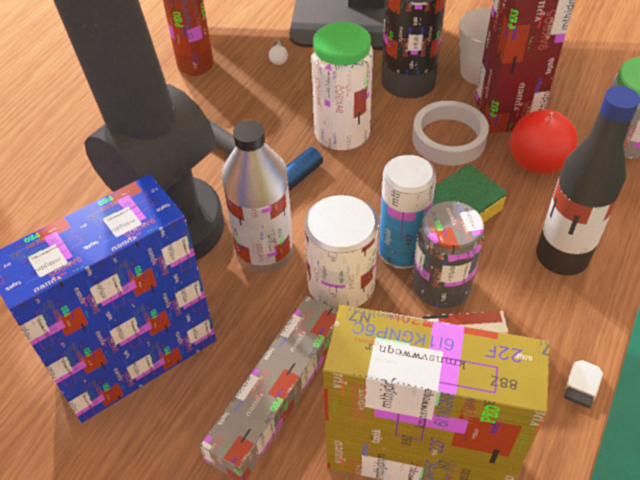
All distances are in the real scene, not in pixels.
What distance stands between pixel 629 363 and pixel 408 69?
1.056 m

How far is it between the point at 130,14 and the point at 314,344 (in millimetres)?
350

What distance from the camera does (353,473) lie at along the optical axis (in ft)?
2.269

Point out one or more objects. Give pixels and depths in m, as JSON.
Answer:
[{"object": "jar", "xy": [447, 254], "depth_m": 0.731}, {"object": "box", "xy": [270, 391], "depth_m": 0.704}]

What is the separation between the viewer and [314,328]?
746 mm

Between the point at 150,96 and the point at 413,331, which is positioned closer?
the point at 413,331

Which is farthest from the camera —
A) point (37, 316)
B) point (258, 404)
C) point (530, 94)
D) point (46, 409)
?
point (530, 94)

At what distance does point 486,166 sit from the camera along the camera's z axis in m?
0.933

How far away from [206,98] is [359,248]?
41.4 centimetres

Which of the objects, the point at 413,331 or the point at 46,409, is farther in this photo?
the point at 46,409

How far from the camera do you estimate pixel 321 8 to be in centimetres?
113.4

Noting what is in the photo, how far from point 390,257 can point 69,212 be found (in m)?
0.393

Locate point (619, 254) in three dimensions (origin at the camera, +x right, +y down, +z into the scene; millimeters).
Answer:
(339, 16, 843)

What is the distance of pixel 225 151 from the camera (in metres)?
0.942

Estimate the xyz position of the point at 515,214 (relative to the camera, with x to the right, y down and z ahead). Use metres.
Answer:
(0.232, -0.030, 0.883)

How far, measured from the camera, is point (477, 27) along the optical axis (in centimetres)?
102.6

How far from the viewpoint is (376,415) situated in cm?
58.7

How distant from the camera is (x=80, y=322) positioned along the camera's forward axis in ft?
2.071
